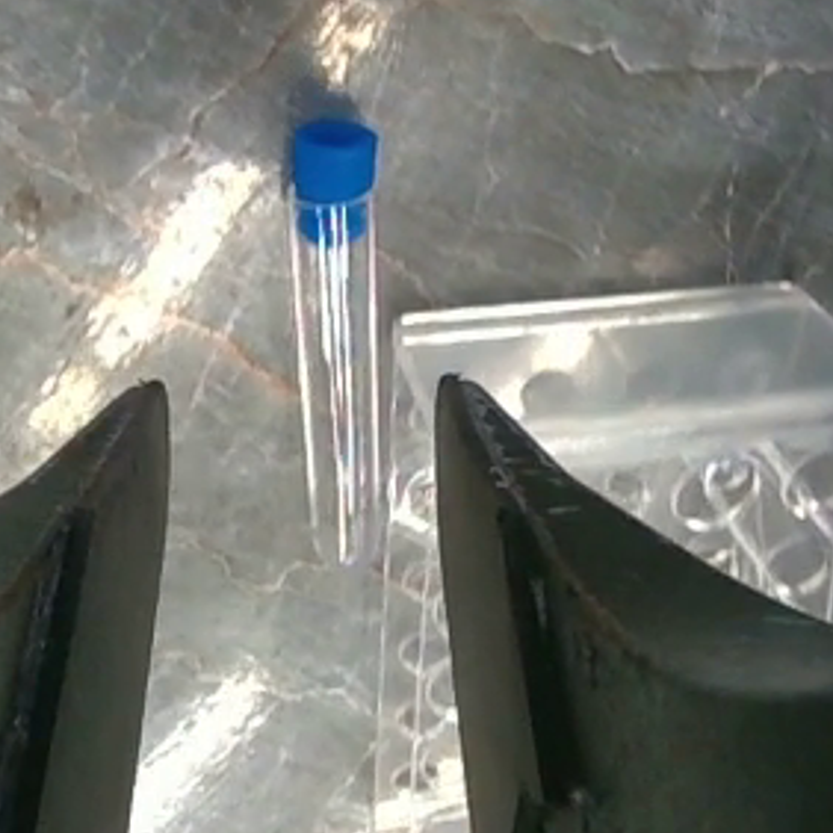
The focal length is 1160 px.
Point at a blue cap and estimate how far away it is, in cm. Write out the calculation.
Pixel: (332, 155)
Edge pixels: (293, 180), (373, 180)
Size in the image = 373 − 293 = 80 px
Physical size ≈ 1.2 cm
Depth = focal length × physical size / size in the image = 1160 × 1.2 / 80 = 17.4 cm
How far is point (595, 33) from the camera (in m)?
0.179
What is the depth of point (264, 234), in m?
0.186
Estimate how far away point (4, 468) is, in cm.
19.9
